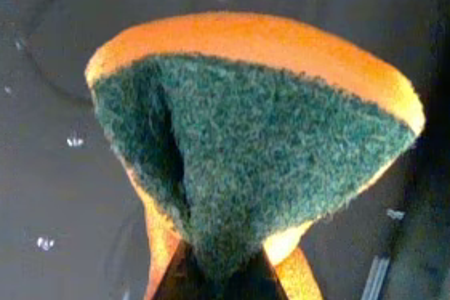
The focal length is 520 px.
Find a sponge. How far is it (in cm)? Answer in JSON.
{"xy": [261, 119], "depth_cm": 8.1}
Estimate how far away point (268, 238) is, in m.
0.08
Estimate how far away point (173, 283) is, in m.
0.07
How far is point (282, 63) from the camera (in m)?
0.08
